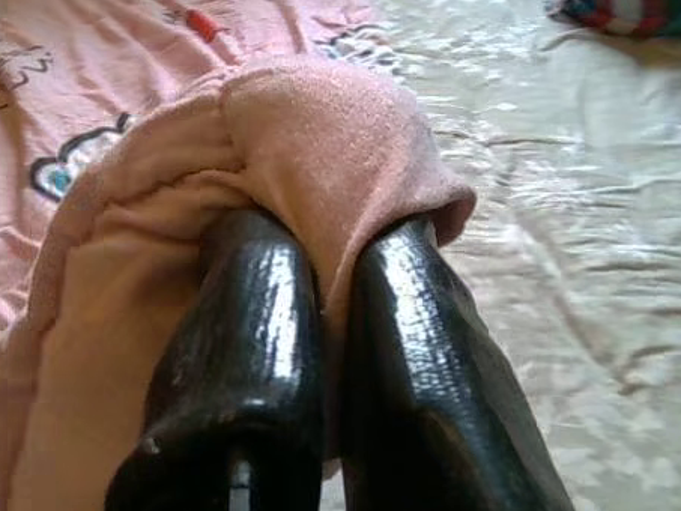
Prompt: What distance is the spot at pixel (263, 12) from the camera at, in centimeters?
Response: 86.0cm or so.

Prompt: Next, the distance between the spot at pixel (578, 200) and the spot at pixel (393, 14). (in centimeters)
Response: Best guess: 45.3cm.

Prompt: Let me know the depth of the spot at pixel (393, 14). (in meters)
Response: I'd estimate 0.946m.

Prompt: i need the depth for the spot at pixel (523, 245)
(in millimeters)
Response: Its depth is about 603mm.

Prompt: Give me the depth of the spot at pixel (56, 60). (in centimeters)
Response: 68.2cm.

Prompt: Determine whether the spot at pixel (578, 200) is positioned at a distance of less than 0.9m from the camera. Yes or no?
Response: yes

